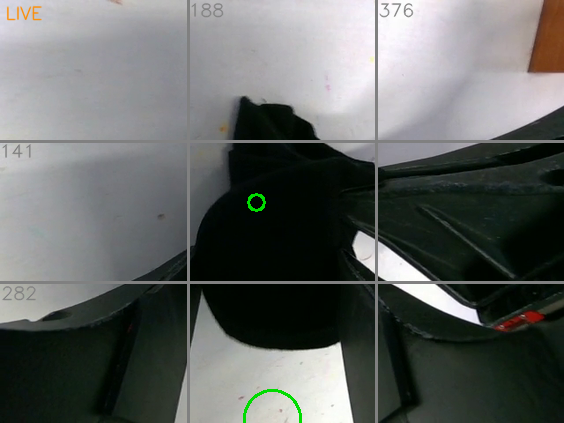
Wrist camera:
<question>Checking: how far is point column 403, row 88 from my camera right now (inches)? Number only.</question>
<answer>7.7</answer>
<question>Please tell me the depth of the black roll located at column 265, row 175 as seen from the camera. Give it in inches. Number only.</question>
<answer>5.1</answer>
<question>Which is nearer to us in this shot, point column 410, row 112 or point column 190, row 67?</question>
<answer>point column 190, row 67</answer>
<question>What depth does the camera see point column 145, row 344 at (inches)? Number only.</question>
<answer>3.4</answer>
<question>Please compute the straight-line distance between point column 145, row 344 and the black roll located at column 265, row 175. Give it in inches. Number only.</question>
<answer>2.8</answer>
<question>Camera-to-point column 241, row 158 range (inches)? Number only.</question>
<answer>5.3</answer>
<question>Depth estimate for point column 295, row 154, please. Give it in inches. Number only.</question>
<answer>5.3</answer>
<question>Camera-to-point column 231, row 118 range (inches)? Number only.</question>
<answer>5.6</answer>
